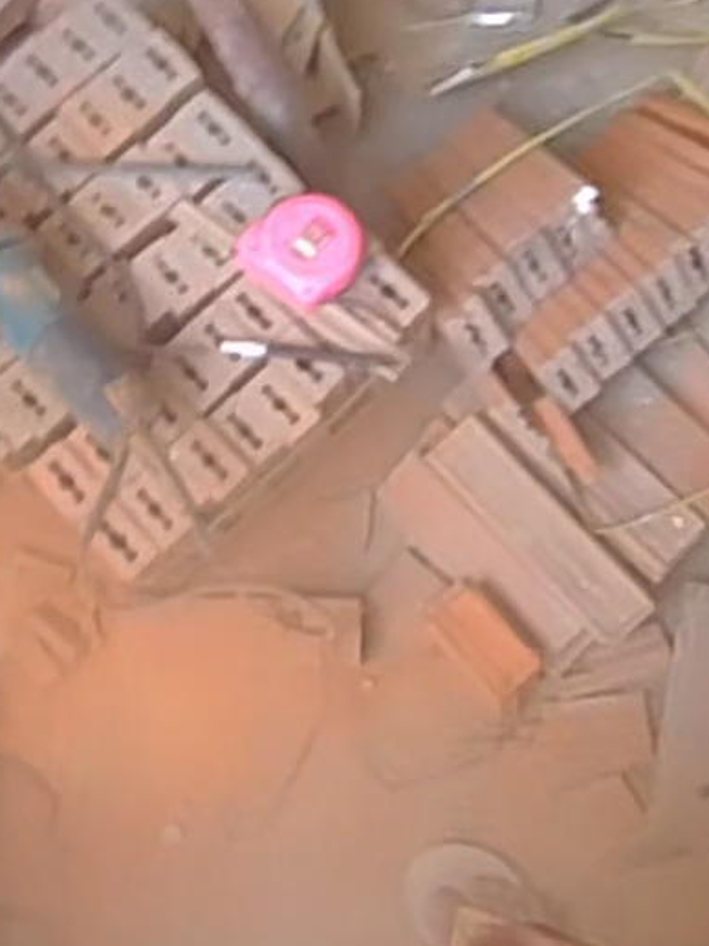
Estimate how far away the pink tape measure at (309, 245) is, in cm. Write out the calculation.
Opposite edges: (266, 290), (349, 208)
Physical size ≈ 9.7 cm
Apparent size = √((349 − 266)² + (290 − 208)²) = 117 px
Focal length ≈ 1280 px
Distance from the camera = focal length × physical size / apparent size = 1280 × 9.7 / 117 = 106.1 cm
